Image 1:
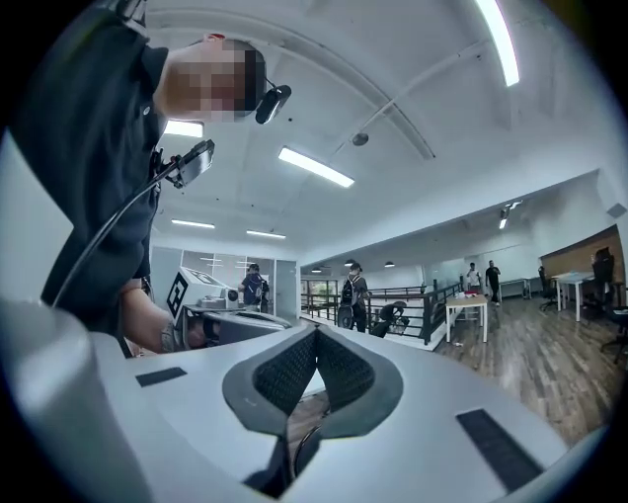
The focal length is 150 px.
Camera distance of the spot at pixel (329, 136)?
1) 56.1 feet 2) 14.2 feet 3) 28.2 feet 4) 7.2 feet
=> 4
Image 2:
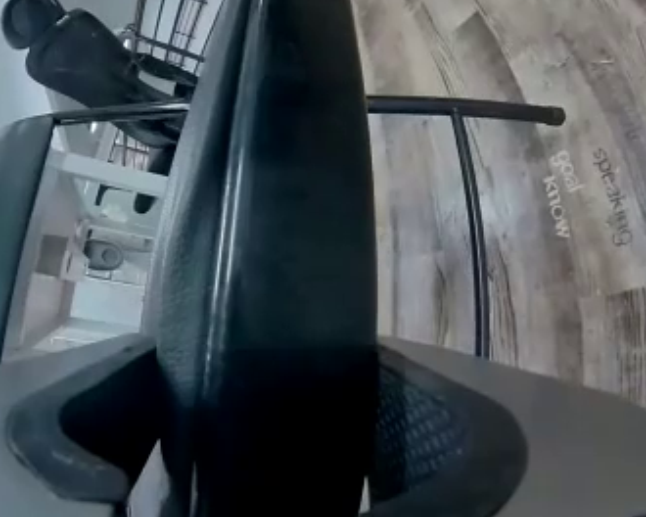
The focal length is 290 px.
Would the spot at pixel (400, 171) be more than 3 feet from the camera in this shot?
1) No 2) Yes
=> 1
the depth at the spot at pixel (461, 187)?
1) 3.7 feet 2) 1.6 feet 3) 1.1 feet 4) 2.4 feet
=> 2
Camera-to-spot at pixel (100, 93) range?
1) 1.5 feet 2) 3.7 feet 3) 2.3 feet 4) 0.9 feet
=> 3
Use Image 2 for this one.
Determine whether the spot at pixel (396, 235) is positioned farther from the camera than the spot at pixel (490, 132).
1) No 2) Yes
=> 2
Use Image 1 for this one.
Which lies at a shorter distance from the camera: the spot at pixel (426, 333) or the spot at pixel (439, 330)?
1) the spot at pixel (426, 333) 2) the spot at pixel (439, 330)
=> 1
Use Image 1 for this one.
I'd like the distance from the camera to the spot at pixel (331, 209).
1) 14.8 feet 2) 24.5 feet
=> 1
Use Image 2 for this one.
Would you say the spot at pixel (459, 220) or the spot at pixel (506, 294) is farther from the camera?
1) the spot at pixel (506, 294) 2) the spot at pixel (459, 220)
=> 2
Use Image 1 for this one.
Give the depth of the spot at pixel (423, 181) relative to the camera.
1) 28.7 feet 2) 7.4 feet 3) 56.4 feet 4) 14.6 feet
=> 2
